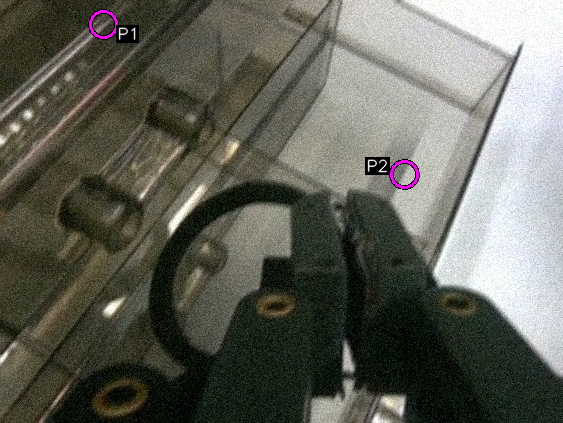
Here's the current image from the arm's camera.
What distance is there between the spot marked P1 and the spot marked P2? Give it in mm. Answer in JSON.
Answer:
{"result_mm": 145}
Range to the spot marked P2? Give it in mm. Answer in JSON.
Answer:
{"result_mm": 199}
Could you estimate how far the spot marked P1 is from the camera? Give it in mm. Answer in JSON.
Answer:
{"result_mm": 82}
